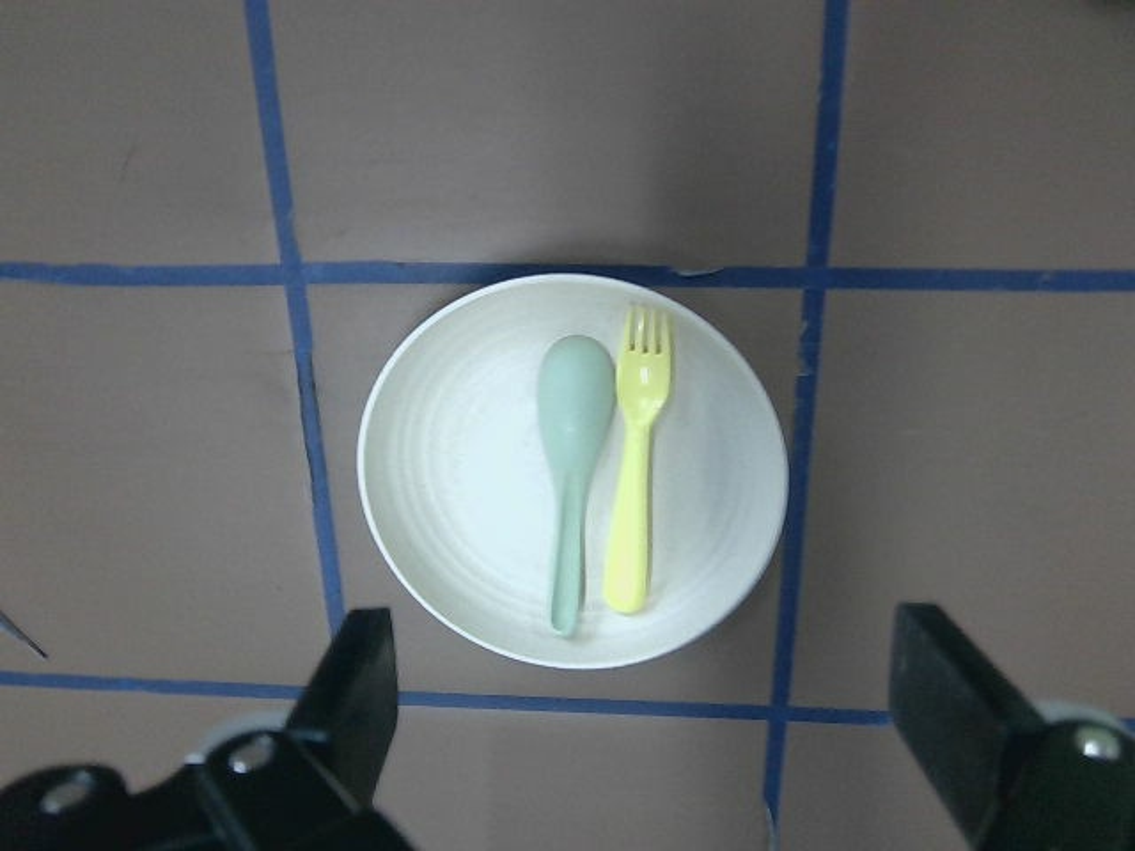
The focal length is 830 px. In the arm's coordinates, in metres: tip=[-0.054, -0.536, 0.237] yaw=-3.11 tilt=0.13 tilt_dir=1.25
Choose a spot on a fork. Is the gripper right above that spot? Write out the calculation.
Fork: pixel (648, 337)
Where the gripper would land: (640, 343)
Offset right in the picture ≈ 0.003 m
Offset up in the picture ≈ 0.003 m
Picture right, in the arm's axes = (cos(yaw), sin(yaw)) = (cos(-3.11), sin(-3.11)) = (-1.000, -0.032)
Picture up, in the arm's axes = (-sin(yaw), cos(yaw)) = (0.032, -1.000)
Move = offset right × picture right + offset up × picture up = 0.003 × (-1.000, -0.032) + 0.003 × (0.032, -1.000) = (-0.003, -0.003) m
Goal = tip + move = (-0.054, -0.536) + (-0.003, -0.003) = (-0.057, -0.539) m
Distance to move = √((-0.003)² + (-0.003)²) = 0.004 m
Lined up (within 0.02 m)? 0.004 < 0.02, so yes
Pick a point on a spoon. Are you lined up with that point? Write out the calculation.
Spoon: pixel (577, 373)
Where the gripper would land: (640, 343)
Offset right in the picture ≈ -0.029 m
Offset up in the picture ≈ -0.014 m
Picture right, in the arm's axes = (cos(yaw), sin(yaw)) = (cos(-3.11), sin(-3.11)) = (-1.000, -0.032)
Picture up, in the arm's axes = (-sin(yaw), cos(yaw)) = (0.032, -1.000)
Move = offset right × picture right + offset up × picture up = -0.029 × (-1.000, -0.032) + (-0.014) × (0.032, -1.000) = (0.029, 0.015) m
Goal = tip + move = (-0.054, -0.536) + (0.029, 0.015) = (-0.025, -0.521) m
Distance to move = √(0.029² + 0.015²) = 0.033 m
Lined up (within 0.02 m)? 0.033 ≥ 0.02, so no
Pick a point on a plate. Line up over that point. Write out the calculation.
Plate: pixel (454, 486)
Where the gripper would land: (640, 343)
Offset right in the picture ≈ -0.093 m
Offset up in the picture ≈ -0.076 m
Picture right, in the arm's axes = (cos(yaw), sin(yaw)) = (cos(-3.11), sin(-3.11)) = (-1.000, -0.032)
Picture up, in the arm's axes = (-sin(yaw), cos(yaw)) = (0.032, -1.000)
Move = offset right × picture right + offset up × picture up = -0.093 × (-1.000, -0.032) + (-0.076) × (0.032, -1.000) = (0.091, 0.079) m
Goal = tip + move = (-0.054, -0.536) + (0.091, 0.079) = (0.037, -0.457) m
Distance to move = √(0.091² + 0.079²) = 0.121 m
Lined up before the move (within 0.02 m)? 0.121 ≥ 0.02, so no
